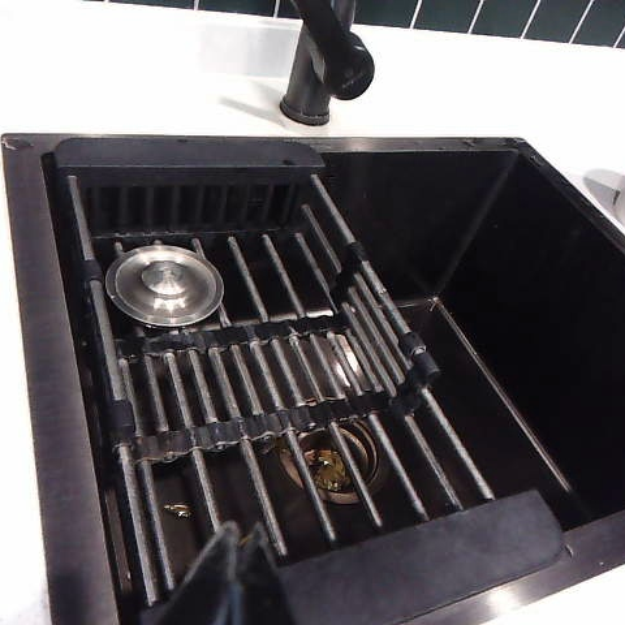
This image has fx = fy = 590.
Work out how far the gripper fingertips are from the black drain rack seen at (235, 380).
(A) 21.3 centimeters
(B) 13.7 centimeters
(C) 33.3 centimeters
C
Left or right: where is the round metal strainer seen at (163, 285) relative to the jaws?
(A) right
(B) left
B
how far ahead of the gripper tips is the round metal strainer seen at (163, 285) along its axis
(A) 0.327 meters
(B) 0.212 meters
A
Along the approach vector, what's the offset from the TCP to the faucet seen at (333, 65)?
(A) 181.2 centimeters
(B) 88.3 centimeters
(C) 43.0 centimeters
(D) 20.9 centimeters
C
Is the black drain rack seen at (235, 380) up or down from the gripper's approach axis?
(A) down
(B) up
A
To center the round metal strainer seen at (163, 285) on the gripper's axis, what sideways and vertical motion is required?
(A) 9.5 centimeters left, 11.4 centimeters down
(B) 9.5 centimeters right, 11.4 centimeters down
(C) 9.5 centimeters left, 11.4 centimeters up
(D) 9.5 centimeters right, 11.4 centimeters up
A
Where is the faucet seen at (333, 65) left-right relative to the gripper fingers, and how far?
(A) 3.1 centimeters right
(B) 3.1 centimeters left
A
